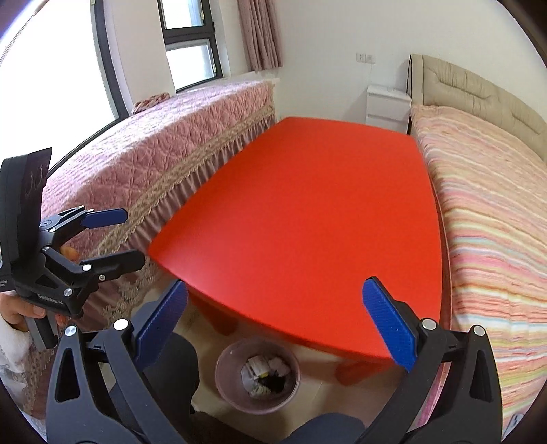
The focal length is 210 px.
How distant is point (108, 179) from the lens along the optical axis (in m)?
0.303

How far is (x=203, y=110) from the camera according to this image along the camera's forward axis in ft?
1.552

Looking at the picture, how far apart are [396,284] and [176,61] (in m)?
1.681

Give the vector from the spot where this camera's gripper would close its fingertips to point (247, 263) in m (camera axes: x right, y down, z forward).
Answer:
(-0.041, 0.028, 0.194)

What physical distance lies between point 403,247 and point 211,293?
314mm

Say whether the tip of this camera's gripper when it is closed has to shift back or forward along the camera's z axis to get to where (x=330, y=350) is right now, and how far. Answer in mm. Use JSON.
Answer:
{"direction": "forward", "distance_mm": 99}

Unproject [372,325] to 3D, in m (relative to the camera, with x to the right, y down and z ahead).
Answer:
(0.128, 0.134, 0.226)

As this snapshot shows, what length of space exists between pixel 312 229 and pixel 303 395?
0.549 metres

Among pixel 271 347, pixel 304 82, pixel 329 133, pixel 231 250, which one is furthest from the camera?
pixel 304 82

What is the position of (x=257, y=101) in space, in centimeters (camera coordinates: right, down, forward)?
(-5.2, -42.6, 65.8)

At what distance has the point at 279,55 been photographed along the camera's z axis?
59.99 inches

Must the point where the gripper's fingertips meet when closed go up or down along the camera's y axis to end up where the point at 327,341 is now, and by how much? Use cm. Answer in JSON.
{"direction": "down", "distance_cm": 11.0}

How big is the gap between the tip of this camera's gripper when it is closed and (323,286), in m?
0.174

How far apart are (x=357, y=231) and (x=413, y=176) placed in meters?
0.259

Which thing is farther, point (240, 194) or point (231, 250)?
point (240, 194)

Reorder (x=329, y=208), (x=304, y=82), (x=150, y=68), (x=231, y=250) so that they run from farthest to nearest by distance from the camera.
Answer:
(x=304, y=82) > (x=150, y=68) > (x=329, y=208) > (x=231, y=250)

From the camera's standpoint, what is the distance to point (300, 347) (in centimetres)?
61.1

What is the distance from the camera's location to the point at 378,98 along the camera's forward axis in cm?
121.3

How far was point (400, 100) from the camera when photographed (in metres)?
1.116

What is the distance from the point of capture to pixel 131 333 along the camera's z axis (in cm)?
6.1

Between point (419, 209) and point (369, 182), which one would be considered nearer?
point (419, 209)

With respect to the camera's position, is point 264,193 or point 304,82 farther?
point 304,82

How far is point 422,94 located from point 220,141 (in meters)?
1.566

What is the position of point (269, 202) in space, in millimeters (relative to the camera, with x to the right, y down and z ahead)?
(-6, -38, 418)

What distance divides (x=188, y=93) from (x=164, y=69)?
0.384 metres

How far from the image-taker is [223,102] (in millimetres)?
524

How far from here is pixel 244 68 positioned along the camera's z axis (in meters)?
1.466
